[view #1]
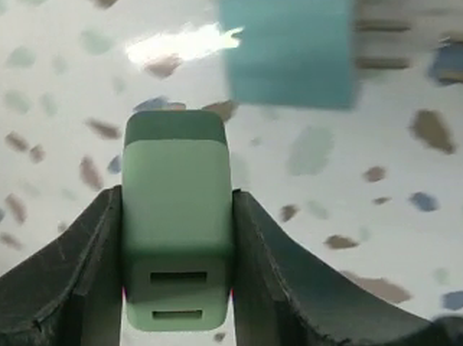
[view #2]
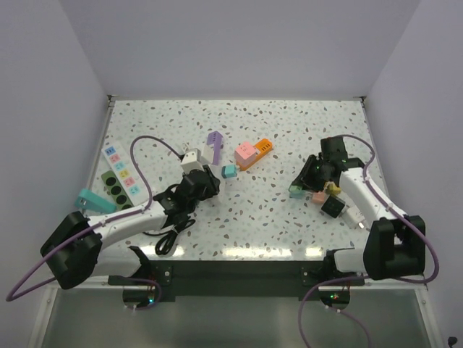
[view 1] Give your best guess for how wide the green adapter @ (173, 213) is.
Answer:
Approx. 2.4 cm.
